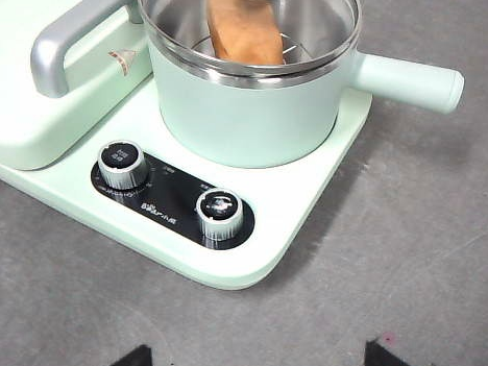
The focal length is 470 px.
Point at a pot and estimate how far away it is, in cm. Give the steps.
Position in the image: (241, 115)
Edges: (155, 82), (463, 82)
Apparent span = 463 − 155 = 308 px
Actual span ≈ 22.5 cm
Depth = focal length × actual span ÷ apparent span = 470 × 22.5 ÷ 308 = 34.3 cm
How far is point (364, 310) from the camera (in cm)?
37.4
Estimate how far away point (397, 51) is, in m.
0.55
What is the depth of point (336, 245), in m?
0.40
